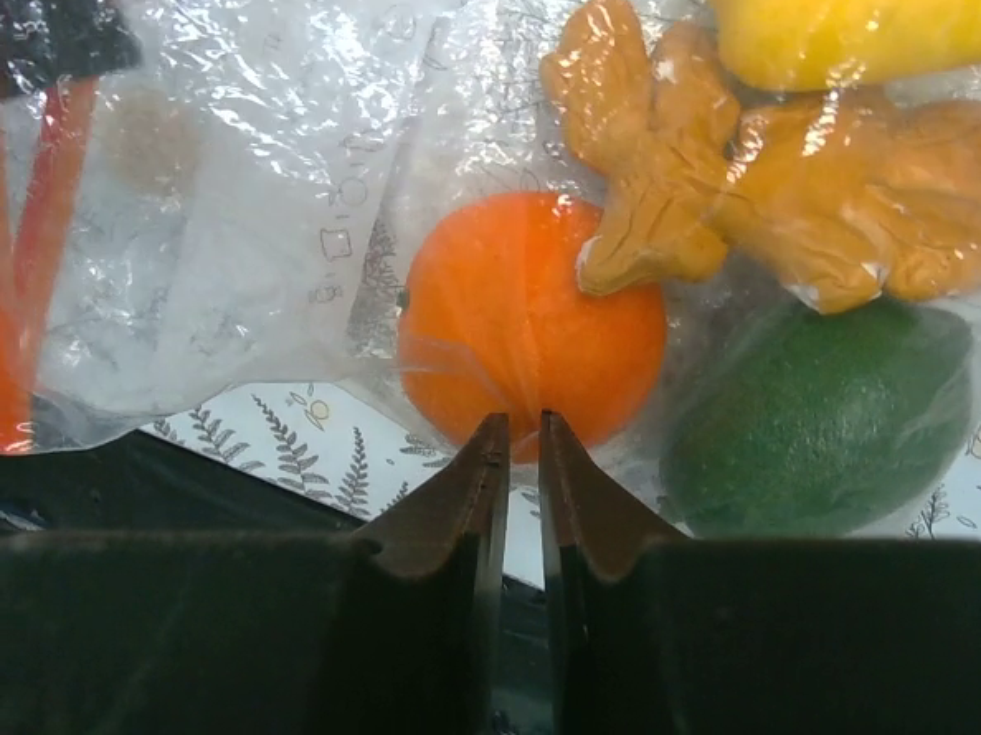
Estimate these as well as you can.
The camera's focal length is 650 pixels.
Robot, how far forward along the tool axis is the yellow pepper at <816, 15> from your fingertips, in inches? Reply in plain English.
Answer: For the fingertips to be even with the yellow pepper at <816, 15>, the arm must advance 2.7in.
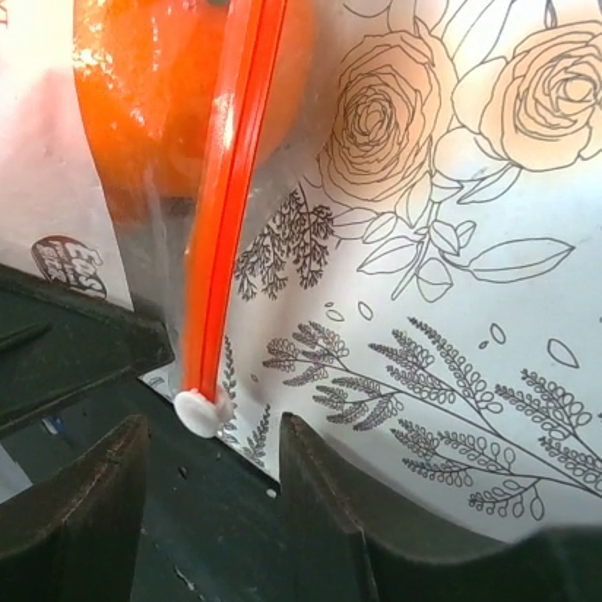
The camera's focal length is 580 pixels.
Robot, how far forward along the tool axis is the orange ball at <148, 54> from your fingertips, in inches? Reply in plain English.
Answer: For the fingertips to be even with the orange ball at <148, 54>, the arm must advance 1.4in.
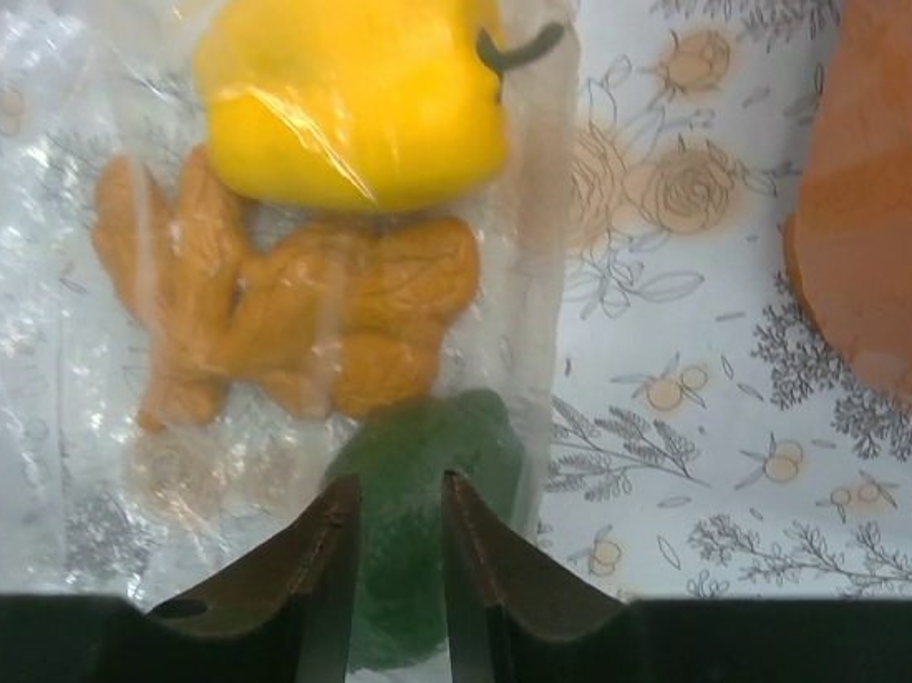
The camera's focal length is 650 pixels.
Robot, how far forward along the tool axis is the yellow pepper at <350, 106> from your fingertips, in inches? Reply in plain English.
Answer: For the fingertips to be even with the yellow pepper at <350, 106>, the arm must advance 2.7in.
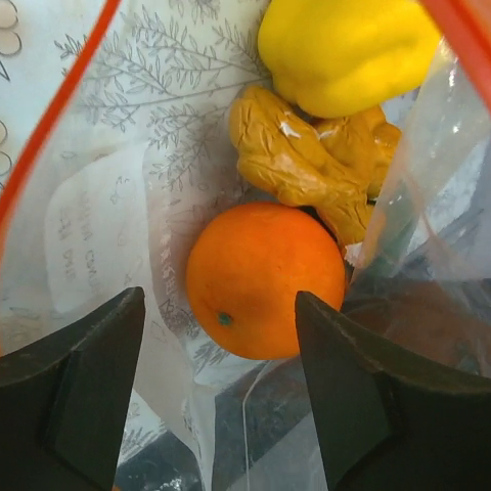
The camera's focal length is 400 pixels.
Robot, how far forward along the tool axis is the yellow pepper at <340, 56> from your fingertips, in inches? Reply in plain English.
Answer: For the fingertips to be even with the yellow pepper at <340, 56>, the arm must advance 3.5in.
